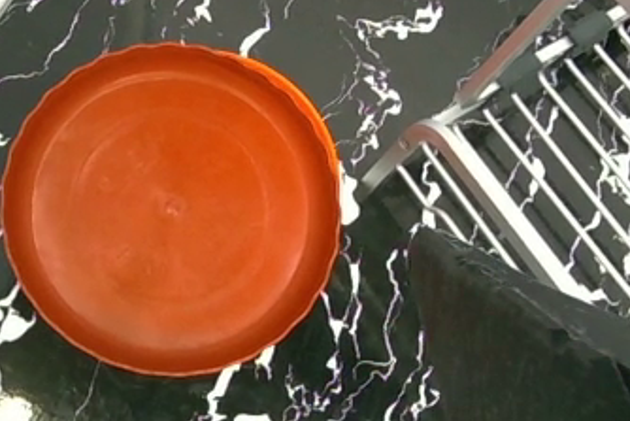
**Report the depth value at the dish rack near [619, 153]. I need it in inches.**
18.6 in

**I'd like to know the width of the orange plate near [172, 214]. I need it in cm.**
17.8 cm

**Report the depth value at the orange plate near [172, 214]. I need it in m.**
0.401 m

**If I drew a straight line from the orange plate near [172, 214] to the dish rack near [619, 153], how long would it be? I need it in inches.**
11.7 in

